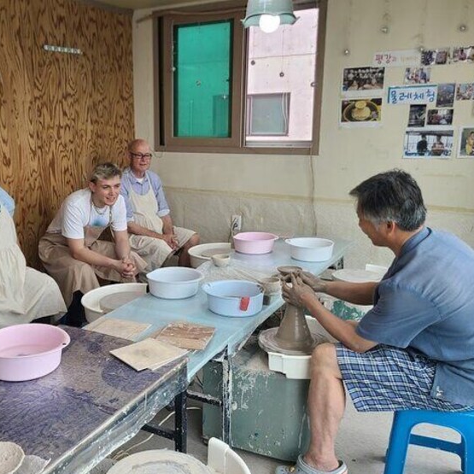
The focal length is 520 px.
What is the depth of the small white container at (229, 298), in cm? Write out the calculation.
Edges: (204, 292), (263, 292)
Real size ≈ 23.4 cm
Size in pixels = 263 - 204 = 59 px
Depth = focal length * real size / size in pixels = 520 * 23.4 / 59 = 206.2 cm
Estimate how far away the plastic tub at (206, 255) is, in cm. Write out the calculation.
Edges: (190, 260), (230, 244)
Real size ≈ 27.6 cm
Size in pixels = sqrt((230 - 190)^2 + (260 - 244)^2) = 43 px
Depth = focal length * real size / size in pixels = 520 * 27.6 / 43 = 333.8 cm
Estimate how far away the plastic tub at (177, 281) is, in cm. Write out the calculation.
Edges: (146, 278), (202, 278)
Real size ≈ 23.7 cm
Size in pixels = 202 - 146 = 56 px
Depth = focal length * real size / size in pixels = 520 * 23.7 / 56 = 220.1 cm
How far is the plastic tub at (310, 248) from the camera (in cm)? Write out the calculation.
Edges: (285, 243), (334, 243)
Real size ≈ 26.3 cm
Size in pixels = 334 - 285 = 49 px
Depth = focal length * real size / size in pixels = 520 * 26.3 / 49 = 279.1 cm
